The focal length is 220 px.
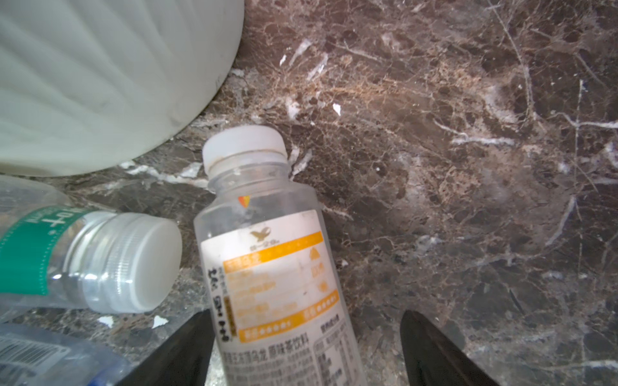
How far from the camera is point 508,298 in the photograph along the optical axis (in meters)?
0.139

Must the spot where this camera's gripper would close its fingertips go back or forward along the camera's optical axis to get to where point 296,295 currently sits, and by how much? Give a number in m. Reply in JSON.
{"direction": "back", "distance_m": 0.019}

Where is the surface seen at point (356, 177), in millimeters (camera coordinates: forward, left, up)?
(143, -33, 13)

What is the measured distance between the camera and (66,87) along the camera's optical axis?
7.5 centimetres

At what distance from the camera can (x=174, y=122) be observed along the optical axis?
0.126 meters

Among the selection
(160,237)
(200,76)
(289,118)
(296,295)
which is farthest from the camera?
(289,118)

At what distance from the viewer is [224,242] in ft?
0.259

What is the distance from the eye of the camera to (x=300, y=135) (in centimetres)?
14.4

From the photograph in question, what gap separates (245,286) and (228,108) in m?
0.112

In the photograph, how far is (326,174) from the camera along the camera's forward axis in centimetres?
14.2

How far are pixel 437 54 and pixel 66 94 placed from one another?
8.31 inches

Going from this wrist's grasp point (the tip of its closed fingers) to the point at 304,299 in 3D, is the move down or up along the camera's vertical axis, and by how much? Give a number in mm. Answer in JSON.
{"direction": "up", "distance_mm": 18}

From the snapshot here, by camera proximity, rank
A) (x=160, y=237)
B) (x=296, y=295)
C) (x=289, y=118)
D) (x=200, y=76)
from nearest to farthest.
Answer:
1. (x=296, y=295)
2. (x=160, y=237)
3. (x=200, y=76)
4. (x=289, y=118)

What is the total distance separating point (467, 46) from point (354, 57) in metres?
0.089

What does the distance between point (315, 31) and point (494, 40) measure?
139mm

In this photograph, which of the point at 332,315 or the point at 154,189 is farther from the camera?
the point at 154,189

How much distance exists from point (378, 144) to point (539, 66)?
0.144 metres

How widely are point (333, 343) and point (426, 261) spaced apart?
0.091 metres

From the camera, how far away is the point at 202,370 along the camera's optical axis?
0.084 meters

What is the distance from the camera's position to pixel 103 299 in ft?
0.273

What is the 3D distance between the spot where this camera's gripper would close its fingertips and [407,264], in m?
0.079

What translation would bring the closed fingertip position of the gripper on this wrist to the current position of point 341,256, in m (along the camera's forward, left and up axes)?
(0.041, -0.023, 0.017)

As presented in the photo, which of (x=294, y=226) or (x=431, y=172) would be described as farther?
(x=431, y=172)

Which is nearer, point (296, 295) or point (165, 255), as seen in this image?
point (296, 295)

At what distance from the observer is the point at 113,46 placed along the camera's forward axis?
0.247 ft

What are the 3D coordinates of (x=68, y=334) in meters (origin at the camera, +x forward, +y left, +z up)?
(0.118, 0.131, -0.069)

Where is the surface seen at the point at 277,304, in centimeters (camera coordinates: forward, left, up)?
(7.5, 1.0, -3.4)
